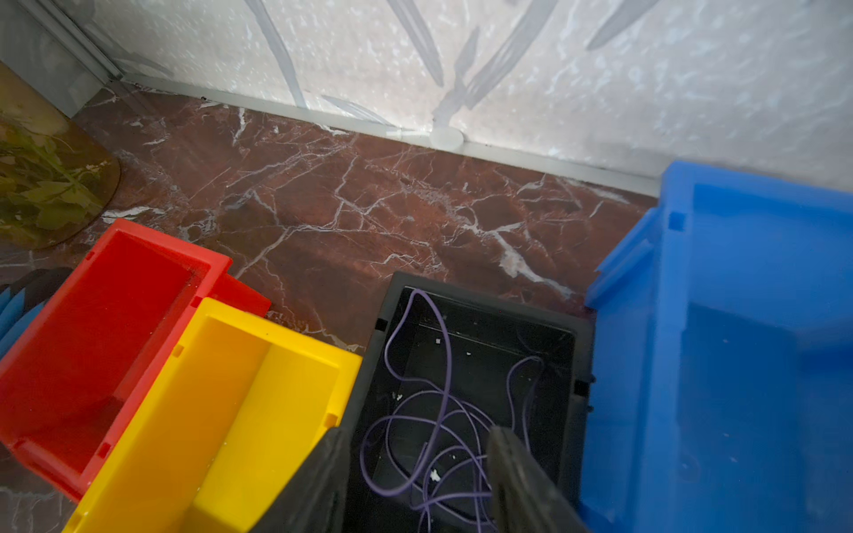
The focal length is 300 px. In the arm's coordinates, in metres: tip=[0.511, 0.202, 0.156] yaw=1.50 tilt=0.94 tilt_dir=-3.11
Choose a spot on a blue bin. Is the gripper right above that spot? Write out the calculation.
Blue bin: at (739, 323)
Going straight down, the gripper lands at: (444, 434)
Offset right in the image ≈ 0.224 m
Offset up in the image ≈ 0.071 m
Image right, in the arm's axes = (cos(yaw), sin(yaw)) = (cos(1.50), sin(1.50)) = (0.071, 0.997)
Image up, in the arm's axes = (-sin(yaw), cos(yaw)) = (-0.997, 0.071)
Move = offset right · image right + offset up · image up = 0.224 · (0.071, 0.997) + 0.071 · (-0.997, 0.071) = (-0.055, 0.228) m
Goal = tip + move = (0.511, 0.202) + (-0.055, 0.228) = (0.456, 0.430) m
Length of the move = √((-0.055)² + 0.228²) = 0.235 m
Lined up (within 0.02 m)? 0.235 ≥ 0.02, so no
